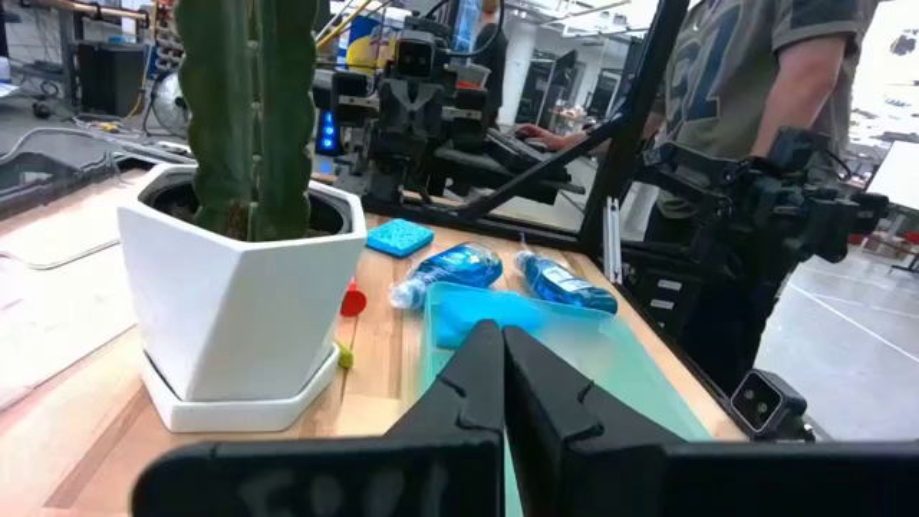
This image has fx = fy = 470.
I need the approach-axis distance from the fingertips to the cactus near (247, 38). Give it in cm. No need to be exact. about 15 cm
how much do we shift the wrist sideways to center the fingers on the cactus near (247, 38)
Give it in cm. No need to be exact. left by 11 cm
up or down in the cam view to aim at the cactus near (247, 38) up
